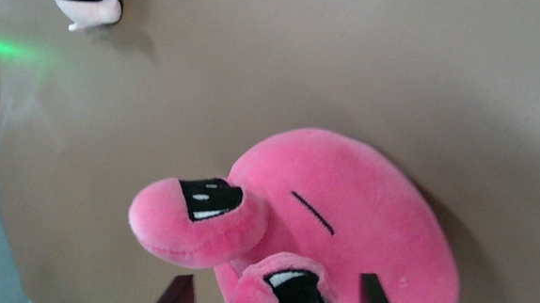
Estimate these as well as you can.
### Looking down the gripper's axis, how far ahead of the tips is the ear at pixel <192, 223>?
0.5 centimetres

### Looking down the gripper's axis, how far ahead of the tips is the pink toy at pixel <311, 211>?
3.7 centimetres

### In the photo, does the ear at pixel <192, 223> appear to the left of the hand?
Yes

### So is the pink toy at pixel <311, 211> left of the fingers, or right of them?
Right

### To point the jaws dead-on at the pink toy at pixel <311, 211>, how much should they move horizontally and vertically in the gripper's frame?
1.7 centimetres to the right, 2.4 centimetres up

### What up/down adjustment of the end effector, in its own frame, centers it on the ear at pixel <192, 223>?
2.8 centimetres up

